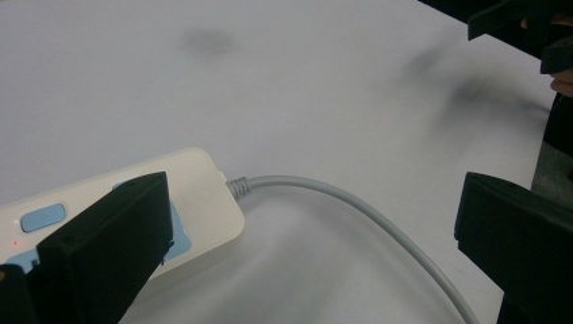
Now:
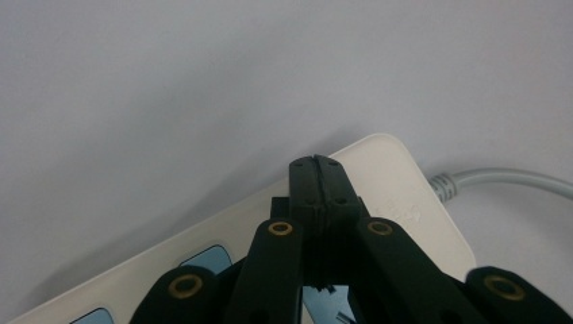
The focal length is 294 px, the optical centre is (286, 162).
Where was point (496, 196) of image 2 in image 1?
[295, 203]
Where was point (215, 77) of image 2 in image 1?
[103, 125]
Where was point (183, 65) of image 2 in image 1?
[81, 117]
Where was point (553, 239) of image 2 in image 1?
[334, 231]
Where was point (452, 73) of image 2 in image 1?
[273, 130]
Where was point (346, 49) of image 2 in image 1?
[201, 114]
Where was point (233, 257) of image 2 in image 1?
[68, 211]
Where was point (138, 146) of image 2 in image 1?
[30, 163]
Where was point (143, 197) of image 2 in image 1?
[22, 196]
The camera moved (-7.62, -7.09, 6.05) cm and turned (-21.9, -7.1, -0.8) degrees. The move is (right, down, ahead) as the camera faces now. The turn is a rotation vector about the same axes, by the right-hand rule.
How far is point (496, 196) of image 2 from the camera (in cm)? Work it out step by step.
Match in image 1: (295, 203)
Lens distortion: small
Without the rotation = (295, 203) rotated by (21.9, 7.1, 0.8) degrees = (333, 89)
Disparity in x = 333 - 496 = -163 px
Pixels from centre = 333 - 286 = 47 px
Depth = (focal length * move right - pixels from centre * move ahead) / disparity = (294 * (-7.62) - 47 * 6.05) / (-163) = (-2240.28 - 284.35) / (-163) = -2524.63 / (-163) = 15.5 cm
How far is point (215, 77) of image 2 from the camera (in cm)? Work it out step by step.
Match in image 1: (103, 125)
Lens distortion: small
Without the rotation = (103, 125) rotated by (21.9, 7.1, 0.8) degrees = (132, 3)
Disparity in x = 132 - 215 = -83 px
Pixels from centre = 132 - 286 = -154 px
Depth = (focal length * move right - pixels from centre * move ahead) / disparity = (294 * (-7.62) - (-154) * 6.05) / (-83) = (-2240.28 - (-931.7)) / (-83) = -1308.58 / (-83) = 15.8 cm
